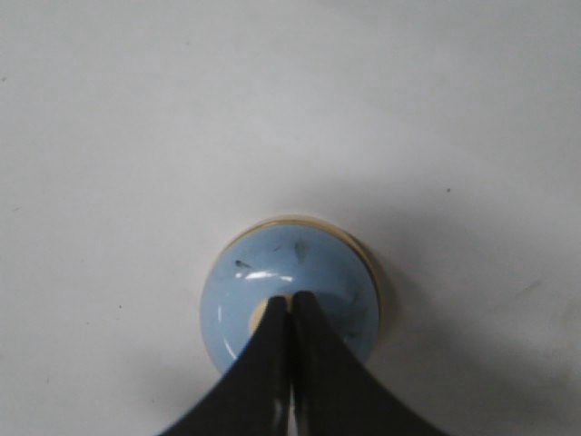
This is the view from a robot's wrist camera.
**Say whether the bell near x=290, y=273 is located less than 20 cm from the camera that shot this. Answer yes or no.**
Yes.

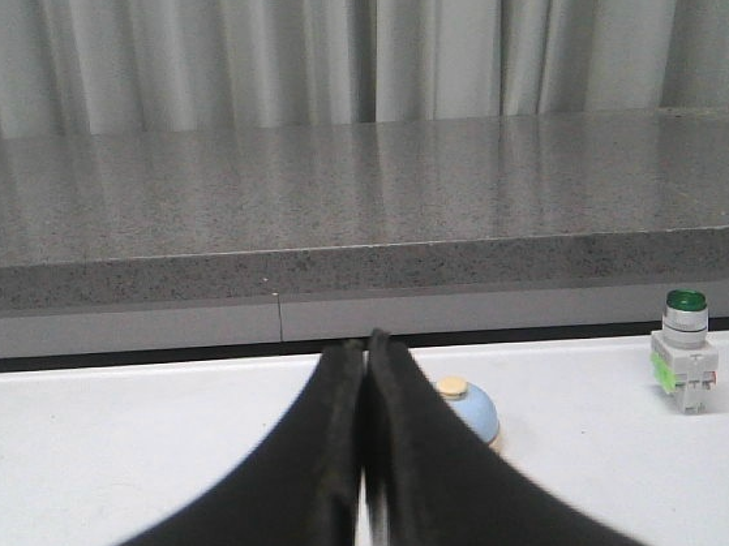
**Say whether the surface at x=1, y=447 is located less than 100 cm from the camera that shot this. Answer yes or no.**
Yes.

